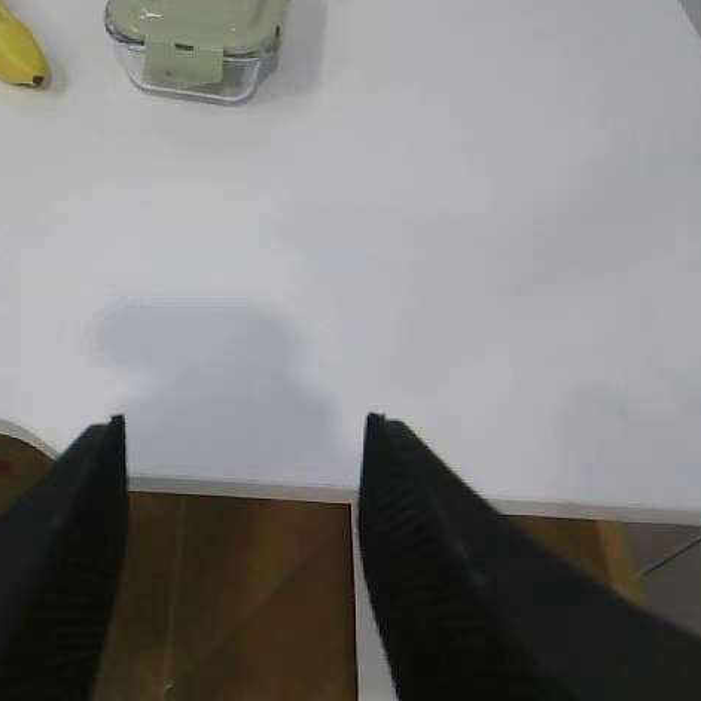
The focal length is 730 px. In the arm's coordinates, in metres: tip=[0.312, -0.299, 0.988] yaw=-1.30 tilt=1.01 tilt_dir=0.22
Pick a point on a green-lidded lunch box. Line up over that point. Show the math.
Green-lidded lunch box: pixel (195, 40)
Spot straight below the gripper: (193, 654)
Error right in the picture: about -0.009 m
Error up in the picture: about 0.313 m
Picture right, in the arm's axes = (cos(yaw), sin(yaw)) = (cos(-1.30), sin(-1.30)) = (0.267, -0.964)
Picture up, in the arm's axes = (-sin(yaw), cos(yaw)) = (0.964, 0.267)
Move = error right * picture right + error up * picture up = -0.009 * (0.267, -0.964) + 0.313 * (0.964, 0.267) = (0.299, 0.092) m
Goal = tip + move = (0.312, -0.299) + (0.299, 0.092) = (0.611, -0.207) m
Length of the move = sqrt(0.299^2 + 0.092^2) = 0.313 m
Lined up to begin with (within 0.02 m)? 0.313 >= 0.02, so no
